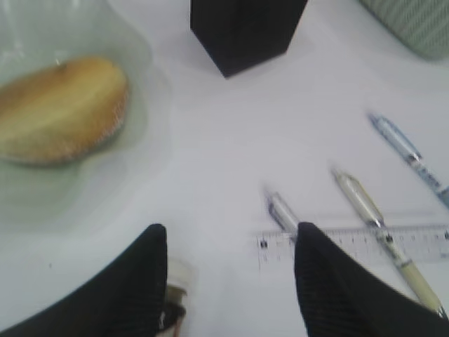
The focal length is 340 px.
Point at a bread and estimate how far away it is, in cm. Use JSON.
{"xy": [63, 109], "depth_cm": 22.1}
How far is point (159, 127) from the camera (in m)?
0.295
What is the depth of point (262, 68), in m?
0.332
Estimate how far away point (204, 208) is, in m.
0.272
